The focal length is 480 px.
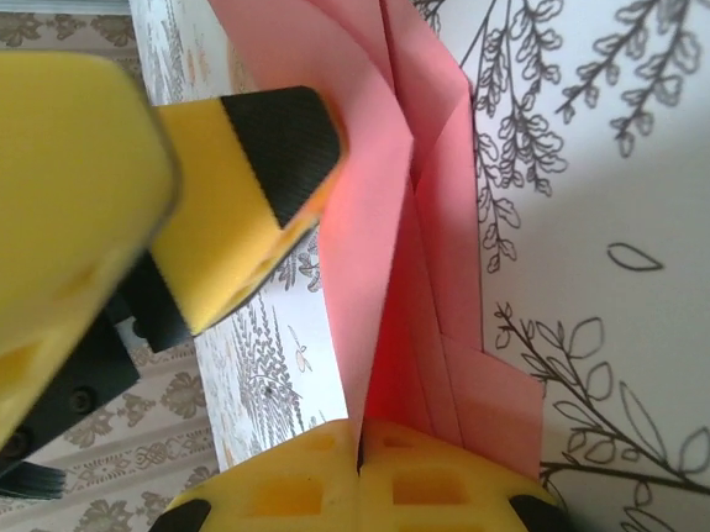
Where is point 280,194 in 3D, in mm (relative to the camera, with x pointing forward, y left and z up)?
(89, 14, 13)

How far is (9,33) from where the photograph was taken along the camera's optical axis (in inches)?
25.62

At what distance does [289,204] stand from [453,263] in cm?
3.4

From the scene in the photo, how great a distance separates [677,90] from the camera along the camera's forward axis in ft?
0.13

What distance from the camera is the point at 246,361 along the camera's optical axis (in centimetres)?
27.5

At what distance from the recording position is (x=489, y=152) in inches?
2.49

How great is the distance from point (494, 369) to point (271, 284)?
12.7 cm

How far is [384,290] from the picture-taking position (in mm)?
80

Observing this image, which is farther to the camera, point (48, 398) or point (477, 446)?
point (48, 398)

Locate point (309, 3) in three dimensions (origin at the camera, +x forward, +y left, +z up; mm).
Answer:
(89, 9, 49)

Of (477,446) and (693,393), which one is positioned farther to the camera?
(477,446)

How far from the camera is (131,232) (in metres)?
0.05

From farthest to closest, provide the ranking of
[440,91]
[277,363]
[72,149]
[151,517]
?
[151,517] > [277,363] > [440,91] > [72,149]

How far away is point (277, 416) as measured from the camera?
222 mm

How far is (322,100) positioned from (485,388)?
0.193 ft

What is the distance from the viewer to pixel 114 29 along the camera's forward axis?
68.9cm

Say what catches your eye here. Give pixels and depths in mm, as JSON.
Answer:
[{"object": "paper sheet", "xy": [380, 209], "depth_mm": 79}]

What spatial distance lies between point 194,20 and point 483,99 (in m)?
0.22
